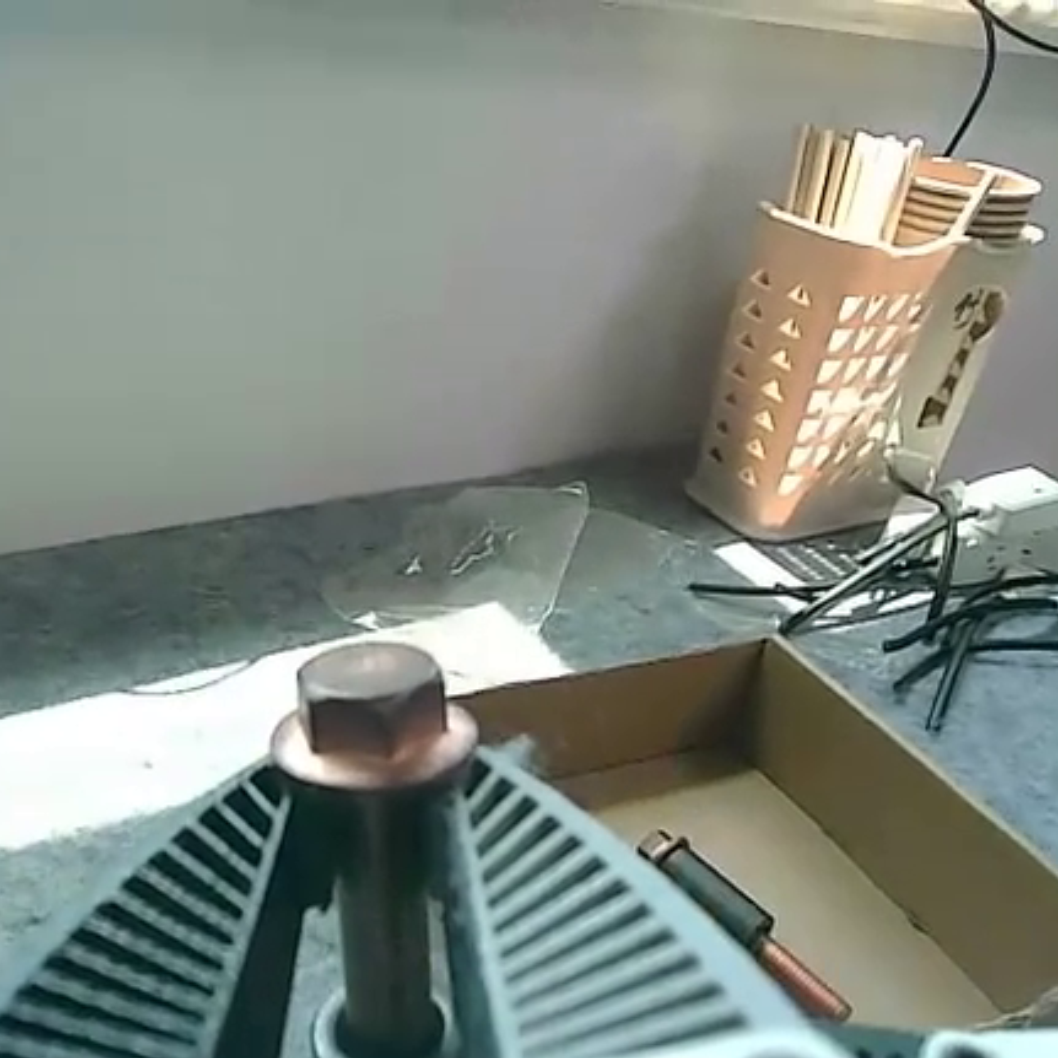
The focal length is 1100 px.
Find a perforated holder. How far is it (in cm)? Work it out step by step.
Pixel: (830, 308)
Endpoints: (780, 539), (856, 244)
Apparent size = √((856 - 780)² + (539 - 244)²) = 305 px
Physical size ≈ 15.2 cm
Depth = focal length × physical size / apparent size = 1100 × 15.2 / 305 = 54.8 cm
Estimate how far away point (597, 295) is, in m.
0.588
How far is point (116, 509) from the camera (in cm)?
50.3
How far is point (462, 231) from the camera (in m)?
0.525
